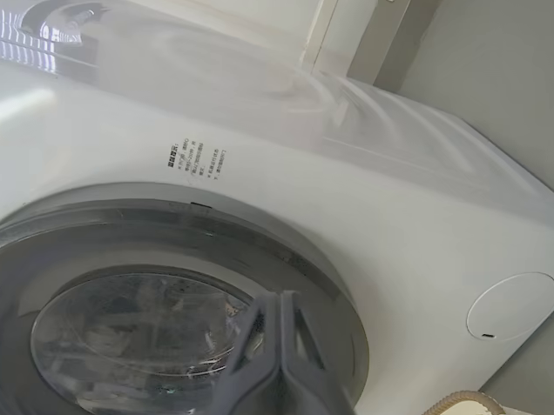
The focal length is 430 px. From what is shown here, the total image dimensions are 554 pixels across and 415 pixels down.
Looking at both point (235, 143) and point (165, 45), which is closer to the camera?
point (235, 143)

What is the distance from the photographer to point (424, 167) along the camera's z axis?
39.6 centimetres

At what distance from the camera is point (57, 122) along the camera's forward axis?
32.2cm

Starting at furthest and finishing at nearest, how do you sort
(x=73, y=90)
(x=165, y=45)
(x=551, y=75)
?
(x=551, y=75) > (x=165, y=45) > (x=73, y=90)

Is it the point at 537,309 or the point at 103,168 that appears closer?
the point at 103,168

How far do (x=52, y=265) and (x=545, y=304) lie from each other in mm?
500

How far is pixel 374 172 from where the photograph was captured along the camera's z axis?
0.363 metres

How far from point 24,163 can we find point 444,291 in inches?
16.08

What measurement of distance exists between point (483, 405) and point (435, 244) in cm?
16.8

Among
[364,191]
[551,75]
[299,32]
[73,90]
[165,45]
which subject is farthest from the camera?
[299,32]

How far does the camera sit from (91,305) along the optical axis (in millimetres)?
440

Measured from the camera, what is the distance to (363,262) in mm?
412

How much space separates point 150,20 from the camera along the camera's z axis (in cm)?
52.2

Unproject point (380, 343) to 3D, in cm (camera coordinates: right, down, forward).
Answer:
(11.8, 15.5, 47.8)

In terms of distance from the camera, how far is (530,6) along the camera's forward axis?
68.2cm

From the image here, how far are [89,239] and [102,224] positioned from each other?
25mm

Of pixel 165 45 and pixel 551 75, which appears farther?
pixel 551 75

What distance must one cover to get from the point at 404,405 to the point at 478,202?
0.315m

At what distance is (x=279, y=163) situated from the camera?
35.2cm

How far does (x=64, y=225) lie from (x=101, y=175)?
51 mm

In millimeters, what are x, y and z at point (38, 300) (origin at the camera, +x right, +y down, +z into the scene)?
(-230, 90, 397)

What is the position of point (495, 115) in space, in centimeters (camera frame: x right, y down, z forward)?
(34.8, -14.6, 69.4)

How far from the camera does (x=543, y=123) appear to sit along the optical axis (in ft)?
1.929
